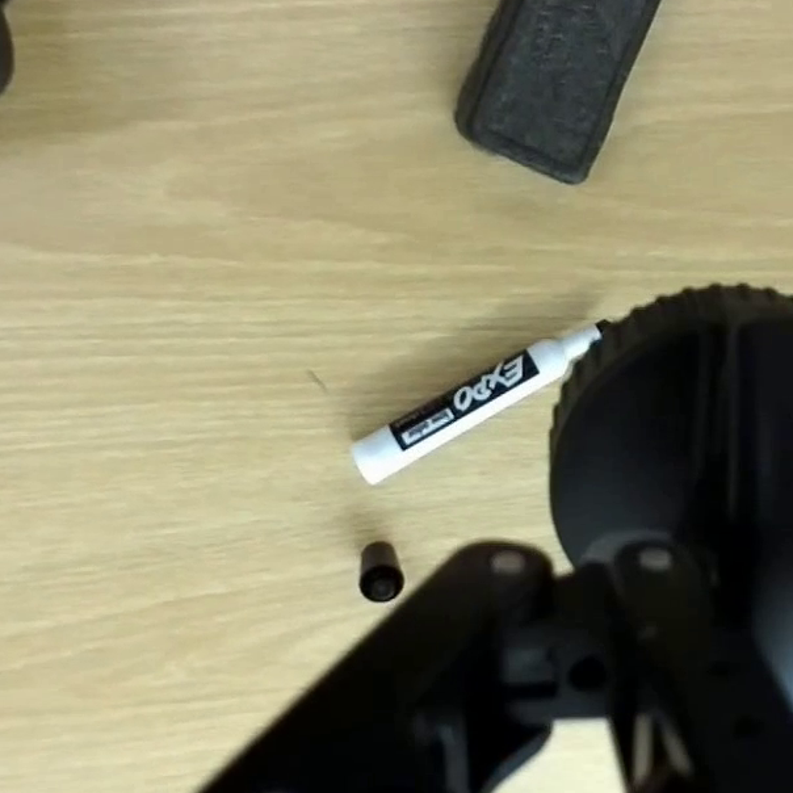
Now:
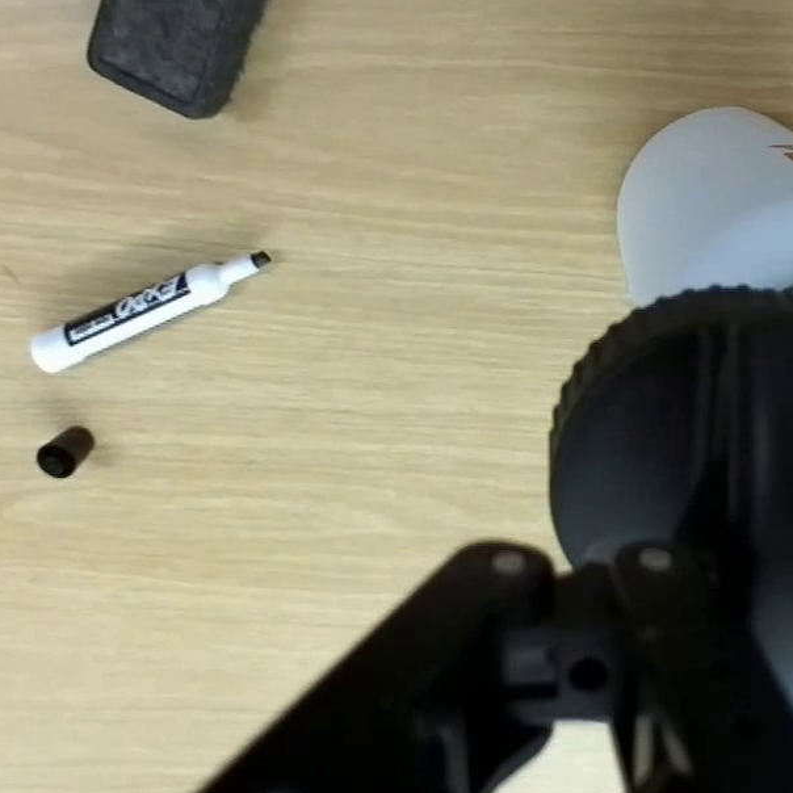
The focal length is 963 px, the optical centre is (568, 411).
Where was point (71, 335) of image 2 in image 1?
[403, 437]
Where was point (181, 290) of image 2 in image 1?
[528, 372]
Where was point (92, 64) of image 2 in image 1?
[470, 135]
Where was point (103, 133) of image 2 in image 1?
[434, 210]
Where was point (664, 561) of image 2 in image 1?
on the gripper
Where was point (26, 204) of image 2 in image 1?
[341, 298]
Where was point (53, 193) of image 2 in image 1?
[372, 283]
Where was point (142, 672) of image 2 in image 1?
out of view
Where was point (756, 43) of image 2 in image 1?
out of view
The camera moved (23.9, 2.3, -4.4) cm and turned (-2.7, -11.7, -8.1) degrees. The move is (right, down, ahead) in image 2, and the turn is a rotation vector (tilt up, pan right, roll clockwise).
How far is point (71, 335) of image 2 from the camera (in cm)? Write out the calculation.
In image 1: (403, 437)
Lens distortion: small
Corrected for the turn = (403, 437) rotated by (2.7, 11.7, 8.1) degrees = (602, 382)
Parallax in x = 602 - 71 = 531 px
Pixels from centre = 602 - 568 = 34 px
Depth = (focal length * move right - pixels from centre * move ahead) / parallax = (963 * 23.9 - 34 * (-4.4)) / 531 = (23015.7 - (-149.6)) / 531 = 23165.3 / 531 = 43.6 cm
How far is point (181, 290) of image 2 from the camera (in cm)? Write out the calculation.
In image 1: (528, 372)
Lens distortion: small
Corrected for the turn = (528, 372) rotated by (2.7, 11.7, 8.1) degrees = (735, 334)
Parallax in x = 735 - 181 = 554 px
Pixels from centre = 735 - 568 = 167 px
Depth = (focal length * move right - pixels from centre * move ahead) / parallax = (963 * 23.9 - 167 * (-4.4)) / 554 = (23015.7 - (-734.8)) / 554 = 23750.5 / 554 = 42.9 cm
